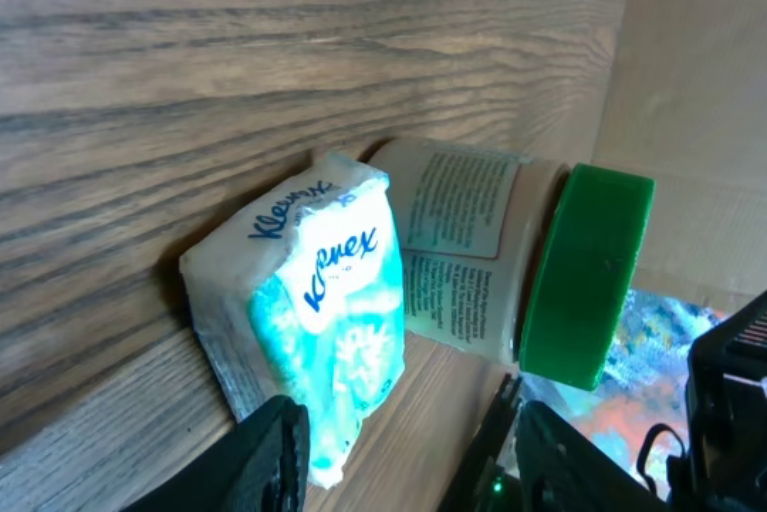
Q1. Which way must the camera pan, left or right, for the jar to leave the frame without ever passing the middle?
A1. Left

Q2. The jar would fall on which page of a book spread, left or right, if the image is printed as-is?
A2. Right

